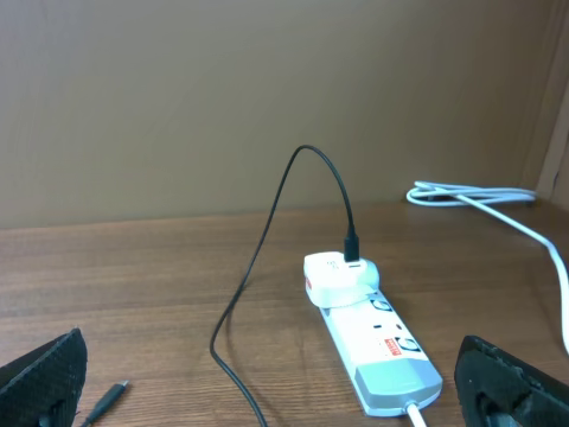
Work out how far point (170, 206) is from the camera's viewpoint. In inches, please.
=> 24.5
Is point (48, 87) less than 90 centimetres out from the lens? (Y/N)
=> Y
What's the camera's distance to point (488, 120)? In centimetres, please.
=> 64.2
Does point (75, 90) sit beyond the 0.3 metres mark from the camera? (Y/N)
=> Y
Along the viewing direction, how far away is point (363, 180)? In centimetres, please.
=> 65.5
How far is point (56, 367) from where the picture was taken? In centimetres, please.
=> 8.1
